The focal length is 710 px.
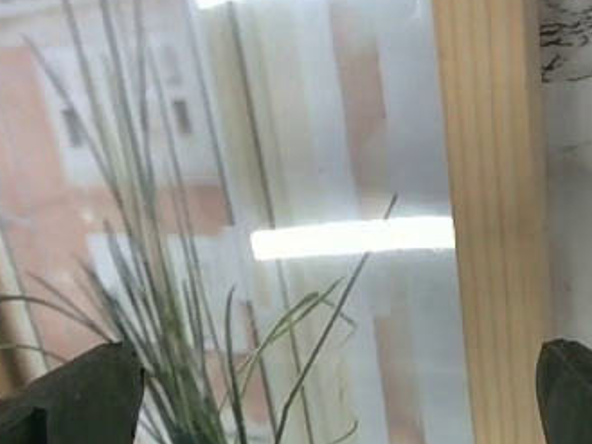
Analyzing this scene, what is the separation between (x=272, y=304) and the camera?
23.0cm

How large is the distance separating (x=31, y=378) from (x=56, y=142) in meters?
0.111

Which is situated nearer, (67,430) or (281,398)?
(67,430)

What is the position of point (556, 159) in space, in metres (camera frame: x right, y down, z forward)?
(0.065, -0.016, 0.173)

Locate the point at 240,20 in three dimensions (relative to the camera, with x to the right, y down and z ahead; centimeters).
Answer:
(-1.5, -5.5, 20.1)

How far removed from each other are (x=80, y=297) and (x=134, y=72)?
0.306ft

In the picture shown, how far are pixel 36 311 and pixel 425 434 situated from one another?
0.161 meters

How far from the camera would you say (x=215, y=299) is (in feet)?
0.791

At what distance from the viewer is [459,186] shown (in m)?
0.172

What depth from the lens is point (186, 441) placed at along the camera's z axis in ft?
0.893

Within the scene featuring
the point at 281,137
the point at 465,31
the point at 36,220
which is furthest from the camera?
the point at 36,220

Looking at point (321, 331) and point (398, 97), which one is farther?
point (321, 331)

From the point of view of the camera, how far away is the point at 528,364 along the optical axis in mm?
179

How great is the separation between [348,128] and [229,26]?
0.145ft

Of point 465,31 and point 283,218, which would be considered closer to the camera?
point 465,31

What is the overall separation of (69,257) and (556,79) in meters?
0.183

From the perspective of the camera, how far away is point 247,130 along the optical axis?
0.697ft

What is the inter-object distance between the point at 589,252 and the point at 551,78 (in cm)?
4.6

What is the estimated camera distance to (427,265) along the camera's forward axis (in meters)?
0.199

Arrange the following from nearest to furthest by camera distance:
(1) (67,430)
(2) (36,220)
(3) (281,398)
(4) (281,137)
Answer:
(1) (67,430), (4) (281,137), (3) (281,398), (2) (36,220)

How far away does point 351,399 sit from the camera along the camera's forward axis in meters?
0.229

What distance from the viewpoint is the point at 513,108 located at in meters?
0.160

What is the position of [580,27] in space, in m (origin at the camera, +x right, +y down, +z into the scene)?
(0.066, -0.045, 0.160)
